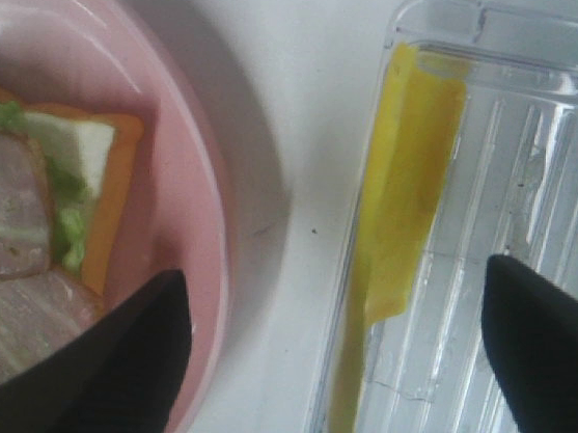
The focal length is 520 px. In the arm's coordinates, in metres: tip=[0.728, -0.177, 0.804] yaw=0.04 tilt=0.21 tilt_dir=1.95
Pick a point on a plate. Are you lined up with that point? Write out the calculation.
Plate: pixel (70, 46)
Spot straight below the gripper: (335, 227)
Offset right in the image ≈ -0.087 m
Offset up in the image ≈ 0.060 m
Image right, in the arm's axes = (cos(yaw), sin(yaw)) = (cos(0.04), sin(0.04)) = (0.999, 0.040)
Image up, in the arm's axes = (-sin(yaw), cos(yaw)) = (-0.040, 0.999)
Move = offset right · image right + offset up · image up = -0.087 · (0.999, 0.040) + 0.060 · (-0.040, 0.999) = (-0.089, 0.056) m
Target = tip + move = (0.728, -0.177) + (-0.089, 0.056) = (0.639, -0.121) m
Length of the move = √((-0.089)² + 0.056²) = 0.105 m
Lined up (within 0.02 m)? 0.105 ≥ 0.02, so no
